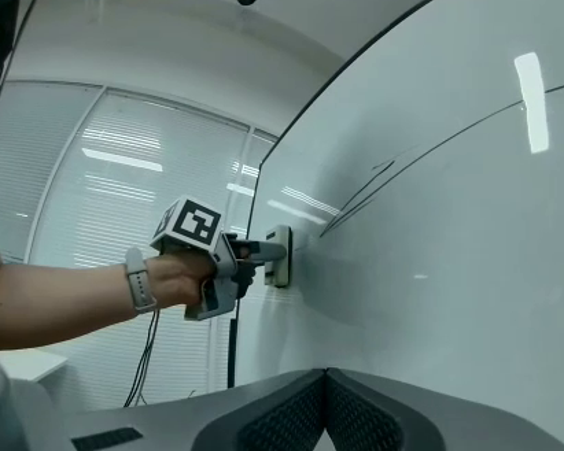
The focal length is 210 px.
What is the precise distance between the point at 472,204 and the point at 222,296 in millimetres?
304

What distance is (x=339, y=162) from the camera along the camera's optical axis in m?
0.321

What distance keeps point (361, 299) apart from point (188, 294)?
0.218 metres

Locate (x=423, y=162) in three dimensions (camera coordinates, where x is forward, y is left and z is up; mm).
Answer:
(178, -138, 70)

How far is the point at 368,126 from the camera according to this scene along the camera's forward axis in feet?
0.915

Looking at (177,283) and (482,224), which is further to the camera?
(177,283)

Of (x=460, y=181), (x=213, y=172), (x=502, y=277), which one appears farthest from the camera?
(x=213, y=172)

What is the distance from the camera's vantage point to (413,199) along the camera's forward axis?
0.584 feet

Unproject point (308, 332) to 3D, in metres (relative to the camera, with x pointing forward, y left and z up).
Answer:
(0.275, -0.033, -0.156)

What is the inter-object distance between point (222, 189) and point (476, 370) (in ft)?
4.165

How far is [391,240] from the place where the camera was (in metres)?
0.189

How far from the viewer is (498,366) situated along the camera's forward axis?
6.7cm

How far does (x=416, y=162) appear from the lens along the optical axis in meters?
0.186

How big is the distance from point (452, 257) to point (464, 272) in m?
0.016

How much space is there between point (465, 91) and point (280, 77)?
181.5 centimetres

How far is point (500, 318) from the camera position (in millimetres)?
79

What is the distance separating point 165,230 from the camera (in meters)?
0.253

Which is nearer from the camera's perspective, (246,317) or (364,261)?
(364,261)

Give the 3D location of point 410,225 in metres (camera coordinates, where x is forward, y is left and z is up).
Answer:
(0.173, -0.122, 0.004)

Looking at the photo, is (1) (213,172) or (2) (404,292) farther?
(1) (213,172)

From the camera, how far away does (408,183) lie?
0.189 meters

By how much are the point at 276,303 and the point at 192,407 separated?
347 millimetres

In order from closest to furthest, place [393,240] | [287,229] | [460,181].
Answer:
[460,181] < [393,240] < [287,229]
